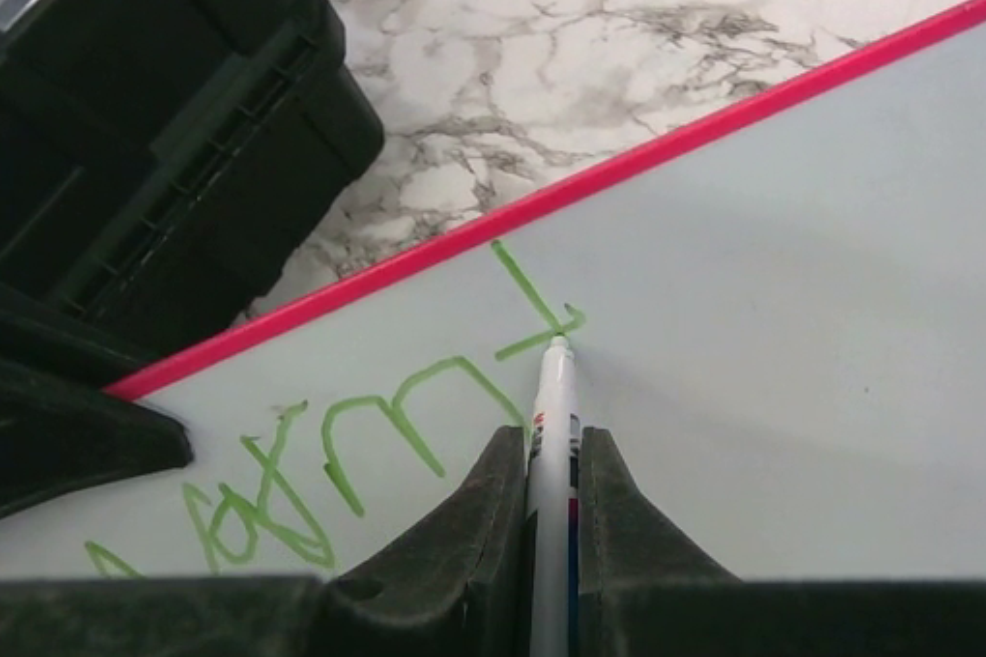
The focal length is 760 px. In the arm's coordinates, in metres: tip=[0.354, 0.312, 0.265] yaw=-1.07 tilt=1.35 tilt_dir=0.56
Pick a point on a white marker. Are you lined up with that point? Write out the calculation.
White marker: pixel (551, 387)
Going straight down, the gripper lands at: (560, 448)
Gap right in the image ≈ -0.004 m
Gap up in the image ≈ 0.017 m
Image right, in the arm's axes = (cos(yaw), sin(yaw)) = (cos(-1.07), sin(-1.07)) = (0.480, -0.877)
Image up, in the arm's axes = (-sin(yaw), cos(yaw)) = (0.877, 0.480)
Move = gap right × image right + gap up × image up = -0.004 × (0.480, -0.877) + 0.017 × (0.877, 0.480) = (0.013, 0.012) m
Target = tip + move = (0.354, 0.312) + (0.013, 0.012) = (0.367, 0.324) m
Distance to move = √(0.013² + 0.012²) = 0.018 m
Lined up (within 0.02 m)? 0.018 < 0.02, so yes
